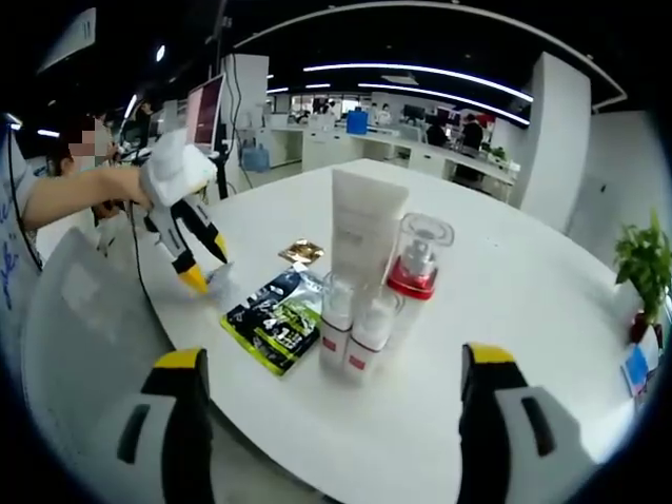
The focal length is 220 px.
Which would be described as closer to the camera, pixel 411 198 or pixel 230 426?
pixel 230 426

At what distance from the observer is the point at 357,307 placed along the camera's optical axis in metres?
0.153

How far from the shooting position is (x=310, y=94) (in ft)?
14.782

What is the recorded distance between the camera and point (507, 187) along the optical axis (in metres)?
1.764

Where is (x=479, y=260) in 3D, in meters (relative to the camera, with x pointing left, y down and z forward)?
(-0.308, 0.020, 0.402)

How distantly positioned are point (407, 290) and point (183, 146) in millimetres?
248

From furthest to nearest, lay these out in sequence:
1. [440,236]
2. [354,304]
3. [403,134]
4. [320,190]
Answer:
[403,134] → [320,190] → [354,304] → [440,236]

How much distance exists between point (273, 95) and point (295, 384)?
19.802 ft

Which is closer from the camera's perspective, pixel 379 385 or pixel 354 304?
pixel 354 304

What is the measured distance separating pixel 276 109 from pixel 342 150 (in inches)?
132.04

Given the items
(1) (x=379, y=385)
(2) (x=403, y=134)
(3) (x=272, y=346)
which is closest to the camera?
(1) (x=379, y=385)

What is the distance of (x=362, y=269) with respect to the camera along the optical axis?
0.556ft

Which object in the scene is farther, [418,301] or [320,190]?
[320,190]

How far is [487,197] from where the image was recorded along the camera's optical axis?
840mm

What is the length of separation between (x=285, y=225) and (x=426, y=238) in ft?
1.225

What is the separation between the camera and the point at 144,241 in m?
0.375

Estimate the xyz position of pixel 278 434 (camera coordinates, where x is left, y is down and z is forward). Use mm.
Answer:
(52, 168, 146)

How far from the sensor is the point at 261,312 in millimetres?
266

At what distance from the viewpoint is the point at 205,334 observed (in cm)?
22.7

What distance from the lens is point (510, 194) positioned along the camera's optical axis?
1.821 m

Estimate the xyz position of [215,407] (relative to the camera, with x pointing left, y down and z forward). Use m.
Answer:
(0.120, 0.157, 0.157)

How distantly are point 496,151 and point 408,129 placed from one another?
7.802 ft

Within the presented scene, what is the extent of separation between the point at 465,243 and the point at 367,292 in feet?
1.372
